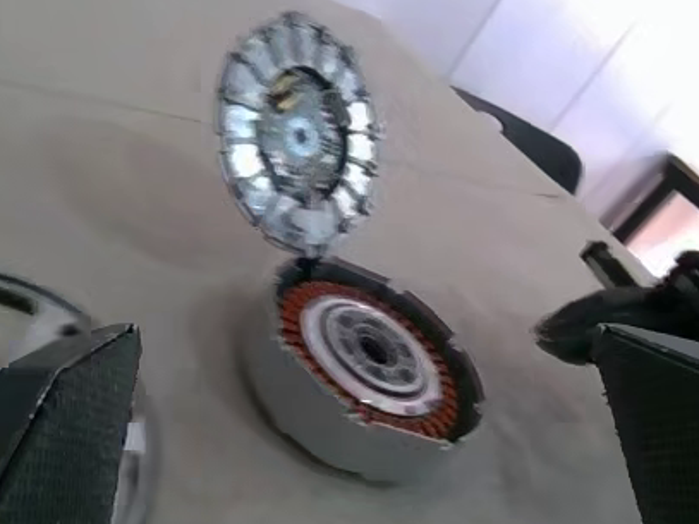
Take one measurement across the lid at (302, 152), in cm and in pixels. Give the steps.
Physical span: about 8.6 cm
Endpoints: (259, 28), (333, 242)
Span in pixels = sqrt((333 - 259)^2 + (242 - 28)^2) = 226 px
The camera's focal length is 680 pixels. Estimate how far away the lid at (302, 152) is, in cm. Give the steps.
Depth = focal length * physical span / span in pixels = 680 * 8.6 / 226 = 25.9 cm
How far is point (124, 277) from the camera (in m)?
0.242
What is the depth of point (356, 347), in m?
0.245
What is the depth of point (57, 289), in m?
0.219
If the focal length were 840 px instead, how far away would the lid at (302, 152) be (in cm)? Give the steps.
Depth = focal length * physical span / span in pixels = 840 * 8.6 / 226 = 32.0 cm
